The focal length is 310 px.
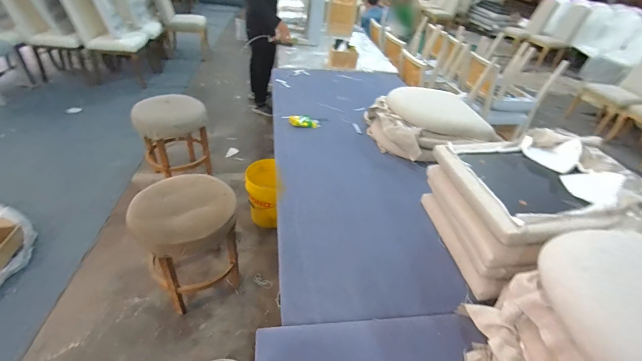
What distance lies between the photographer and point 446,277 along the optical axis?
0.967 metres

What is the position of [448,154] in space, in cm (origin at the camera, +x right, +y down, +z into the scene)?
(45.2, -9.1, 109.2)

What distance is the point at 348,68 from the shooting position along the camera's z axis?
2593mm

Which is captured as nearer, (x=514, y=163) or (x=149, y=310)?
(x=514, y=163)

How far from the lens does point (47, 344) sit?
1.395 metres

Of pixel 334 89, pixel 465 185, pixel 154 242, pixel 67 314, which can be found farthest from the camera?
pixel 334 89

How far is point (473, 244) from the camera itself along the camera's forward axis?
951 mm

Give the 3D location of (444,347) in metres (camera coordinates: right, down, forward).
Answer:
(0.318, 0.431, 0.795)

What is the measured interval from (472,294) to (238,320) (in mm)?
1056

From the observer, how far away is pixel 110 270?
5.498ft

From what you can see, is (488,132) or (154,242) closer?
(154,242)

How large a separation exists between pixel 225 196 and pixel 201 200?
10.3cm

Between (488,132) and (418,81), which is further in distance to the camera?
(418,81)

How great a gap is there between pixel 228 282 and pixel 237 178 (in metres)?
0.914

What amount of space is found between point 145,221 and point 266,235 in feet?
2.910

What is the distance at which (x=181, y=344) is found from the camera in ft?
4.787

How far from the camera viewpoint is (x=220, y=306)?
1578 millimetres

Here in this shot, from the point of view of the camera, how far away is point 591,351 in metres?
0.513

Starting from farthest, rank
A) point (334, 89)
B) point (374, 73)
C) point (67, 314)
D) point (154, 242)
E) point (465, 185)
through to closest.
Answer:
point (374, 73) > point (334, 89) > point (67, 314) > point (154, 242) > point (465, 185)

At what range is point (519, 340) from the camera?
2.249 ft

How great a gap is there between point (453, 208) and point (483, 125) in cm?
73.1

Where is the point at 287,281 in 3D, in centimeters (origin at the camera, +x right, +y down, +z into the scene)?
(-10.1, 30.1, 92.3)

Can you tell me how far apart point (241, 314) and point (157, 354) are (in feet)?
1.334
